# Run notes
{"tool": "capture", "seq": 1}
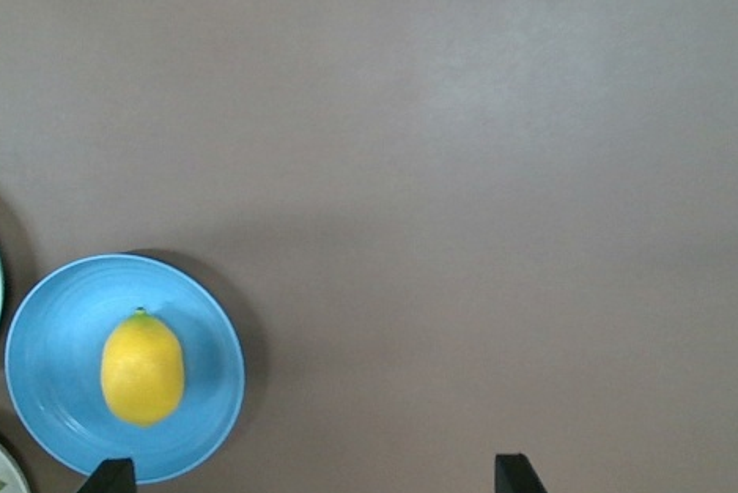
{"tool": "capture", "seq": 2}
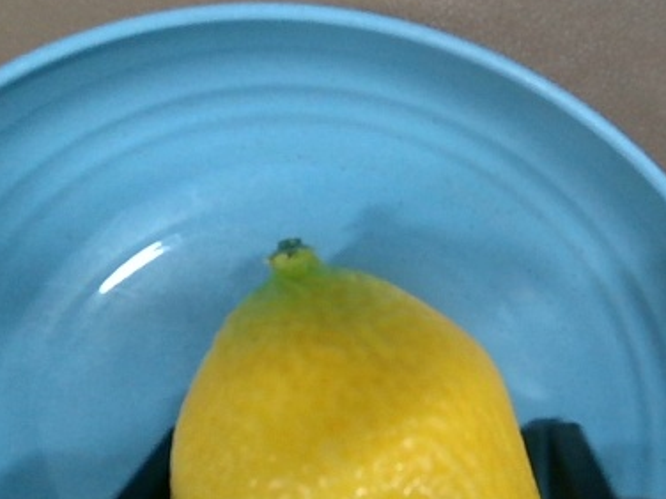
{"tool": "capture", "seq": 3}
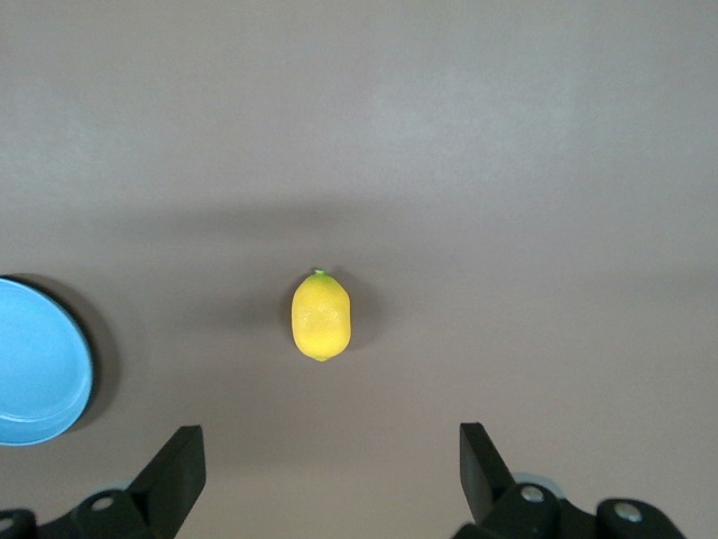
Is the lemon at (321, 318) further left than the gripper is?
yes
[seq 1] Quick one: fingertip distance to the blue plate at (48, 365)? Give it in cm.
42.2 cm in a straight line.
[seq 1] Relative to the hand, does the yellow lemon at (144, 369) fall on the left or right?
My answer: left.
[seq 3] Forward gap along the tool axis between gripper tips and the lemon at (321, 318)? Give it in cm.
Around 25.2 cm forward.
